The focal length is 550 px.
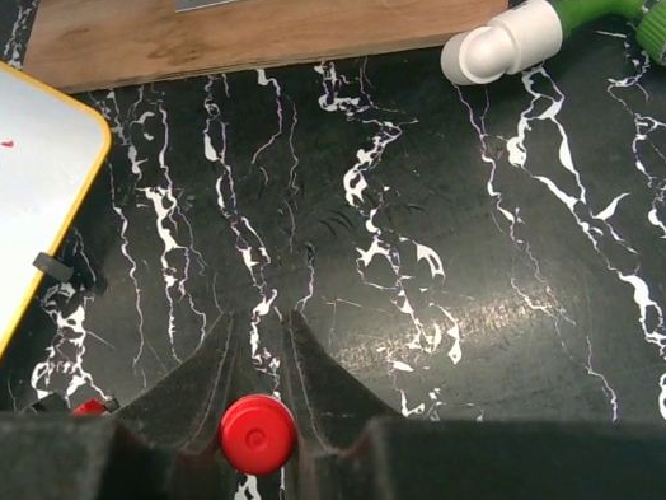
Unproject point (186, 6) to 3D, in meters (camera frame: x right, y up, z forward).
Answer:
(-0.128, 0.211, 0.466)

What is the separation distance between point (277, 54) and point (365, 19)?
71mm

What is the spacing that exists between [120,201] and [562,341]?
0.340 meters

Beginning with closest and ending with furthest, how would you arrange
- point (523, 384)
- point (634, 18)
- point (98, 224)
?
point (523, 384), point (634, 18), point (98, 224)

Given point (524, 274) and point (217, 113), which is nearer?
point (524, 274)

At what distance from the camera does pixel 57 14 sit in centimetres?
51.3

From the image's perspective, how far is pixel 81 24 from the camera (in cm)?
49.9

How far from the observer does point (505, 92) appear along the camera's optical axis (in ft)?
1.255

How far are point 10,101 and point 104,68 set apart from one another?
0.098 m

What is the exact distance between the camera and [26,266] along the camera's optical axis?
0.404 meters

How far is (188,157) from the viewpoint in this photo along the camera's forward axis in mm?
437

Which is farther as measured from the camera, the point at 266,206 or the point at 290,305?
the point at 266,206

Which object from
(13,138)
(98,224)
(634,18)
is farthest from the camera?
(98,224)

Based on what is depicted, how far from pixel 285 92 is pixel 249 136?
0.147ft

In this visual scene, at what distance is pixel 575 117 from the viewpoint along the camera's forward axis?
0.365 m

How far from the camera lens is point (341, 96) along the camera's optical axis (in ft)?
1.362

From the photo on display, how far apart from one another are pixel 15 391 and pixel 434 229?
34.8 centimetres

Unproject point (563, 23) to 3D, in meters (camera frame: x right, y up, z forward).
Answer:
(0.137, 0.136, 0.348)

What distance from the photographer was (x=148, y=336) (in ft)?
1.310

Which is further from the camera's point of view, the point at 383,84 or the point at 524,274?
the point at 383,84

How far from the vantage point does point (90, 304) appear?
421 millimetres

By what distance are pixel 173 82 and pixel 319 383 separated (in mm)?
427

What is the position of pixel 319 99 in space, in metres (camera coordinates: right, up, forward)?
(-0.011, 0.113, 0.419)
